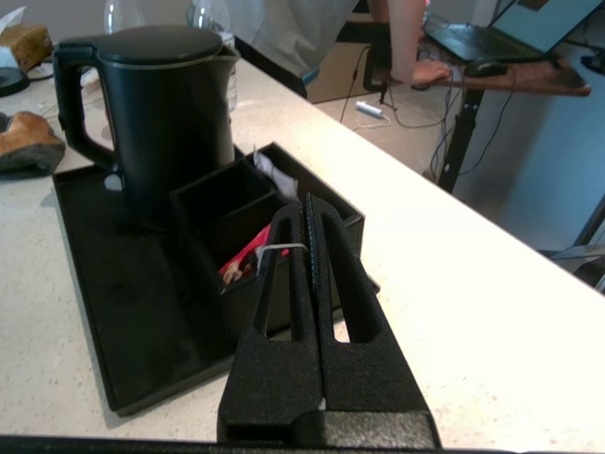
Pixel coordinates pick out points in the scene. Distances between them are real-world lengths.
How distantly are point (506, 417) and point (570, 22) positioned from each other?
3.749ft

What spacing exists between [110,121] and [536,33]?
1189mm

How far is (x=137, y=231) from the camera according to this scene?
1.462 feet

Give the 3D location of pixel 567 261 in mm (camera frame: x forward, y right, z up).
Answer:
(1307, 822, -107)

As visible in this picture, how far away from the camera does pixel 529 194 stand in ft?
4.927

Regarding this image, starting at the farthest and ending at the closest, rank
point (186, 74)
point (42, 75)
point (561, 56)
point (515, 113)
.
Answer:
point (515, 113)
point (561, 56)
point (42, 75)
point (186, 74)

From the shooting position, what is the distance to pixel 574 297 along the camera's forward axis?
39.8 centimetres

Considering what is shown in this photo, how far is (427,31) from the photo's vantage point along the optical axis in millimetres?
1260

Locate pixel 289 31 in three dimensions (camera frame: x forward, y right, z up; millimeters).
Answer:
(1035, -33, 501)

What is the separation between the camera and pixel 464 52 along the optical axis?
111.4 cm

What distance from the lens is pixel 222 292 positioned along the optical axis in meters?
0.285

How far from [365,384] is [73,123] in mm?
475

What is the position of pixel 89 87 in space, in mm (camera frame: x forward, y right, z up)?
(763, -417, 273)

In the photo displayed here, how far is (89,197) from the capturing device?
49.7 centimetres

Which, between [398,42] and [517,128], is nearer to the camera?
[398,42]

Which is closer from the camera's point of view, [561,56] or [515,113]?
[561,56]

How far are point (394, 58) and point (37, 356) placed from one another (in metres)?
0.962

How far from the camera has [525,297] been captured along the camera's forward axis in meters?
0.396

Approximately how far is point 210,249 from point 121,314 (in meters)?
0.100

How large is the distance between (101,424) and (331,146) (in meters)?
0.475

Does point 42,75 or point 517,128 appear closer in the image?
point 42,75

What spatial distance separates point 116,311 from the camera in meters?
0.356

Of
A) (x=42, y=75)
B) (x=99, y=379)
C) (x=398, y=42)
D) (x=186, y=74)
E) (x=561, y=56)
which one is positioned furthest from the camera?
(x=561, y=56)
